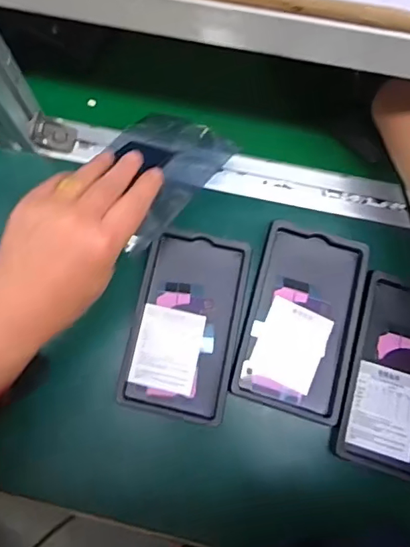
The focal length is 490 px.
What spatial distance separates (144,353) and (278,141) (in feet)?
0.862

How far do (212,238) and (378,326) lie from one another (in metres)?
0.169

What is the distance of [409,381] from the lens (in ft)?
1.501

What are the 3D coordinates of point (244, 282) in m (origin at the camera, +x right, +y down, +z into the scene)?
(0.036, 0.007, 0.463)

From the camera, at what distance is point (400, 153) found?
1.325 ft

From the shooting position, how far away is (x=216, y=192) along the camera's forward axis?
48.3 centimetres

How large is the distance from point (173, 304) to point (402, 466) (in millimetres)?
229

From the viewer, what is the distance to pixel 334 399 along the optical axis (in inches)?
17.65

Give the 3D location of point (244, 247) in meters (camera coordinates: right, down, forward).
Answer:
(0.036, -0.026, 0.459)

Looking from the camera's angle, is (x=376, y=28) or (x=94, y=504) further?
(x=94, y=504)

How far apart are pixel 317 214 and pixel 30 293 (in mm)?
298

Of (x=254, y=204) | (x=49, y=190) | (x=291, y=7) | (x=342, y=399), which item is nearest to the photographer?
(x=291, y=7)

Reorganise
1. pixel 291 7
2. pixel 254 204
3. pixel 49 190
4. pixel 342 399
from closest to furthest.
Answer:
pixel 291 7
pixel 49 190
pixel 342 399
pixel 254 204

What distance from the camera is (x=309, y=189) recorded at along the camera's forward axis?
0.494 m

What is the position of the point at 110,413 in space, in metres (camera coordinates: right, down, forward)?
(-0.088, 0.127, 0.475)

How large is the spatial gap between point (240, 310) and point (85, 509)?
21.3 centimetres

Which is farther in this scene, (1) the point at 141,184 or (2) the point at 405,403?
(2) the point at 405,403

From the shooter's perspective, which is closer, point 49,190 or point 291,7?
point 291,7

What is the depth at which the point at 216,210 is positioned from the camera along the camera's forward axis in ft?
1.575

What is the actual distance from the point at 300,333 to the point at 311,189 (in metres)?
0.192

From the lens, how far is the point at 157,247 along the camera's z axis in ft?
1.519

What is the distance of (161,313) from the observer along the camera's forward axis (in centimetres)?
45.5

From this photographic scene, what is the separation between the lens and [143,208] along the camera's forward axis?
330 millimetres
